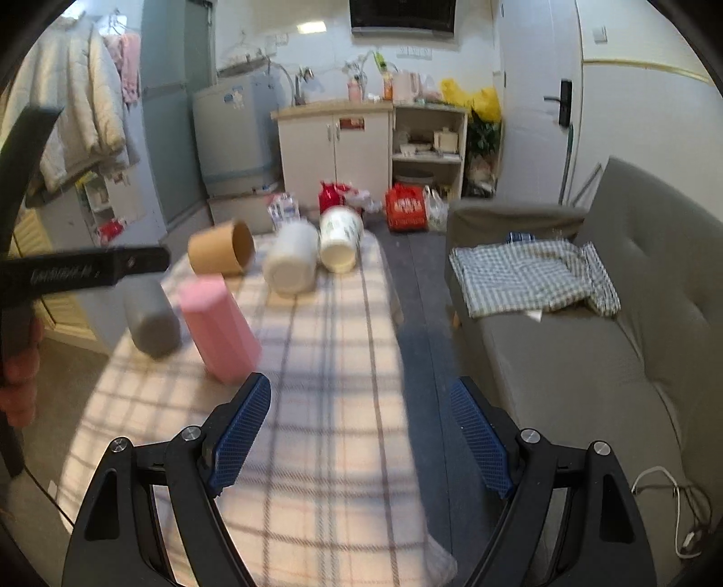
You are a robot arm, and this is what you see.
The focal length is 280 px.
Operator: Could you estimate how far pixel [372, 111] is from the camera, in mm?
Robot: 1392
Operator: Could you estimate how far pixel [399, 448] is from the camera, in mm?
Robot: 210
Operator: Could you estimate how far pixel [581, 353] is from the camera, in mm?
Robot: 510
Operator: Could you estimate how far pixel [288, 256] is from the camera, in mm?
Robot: 342
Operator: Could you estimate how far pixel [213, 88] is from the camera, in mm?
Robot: 1158
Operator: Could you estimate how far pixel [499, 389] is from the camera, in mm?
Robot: 507
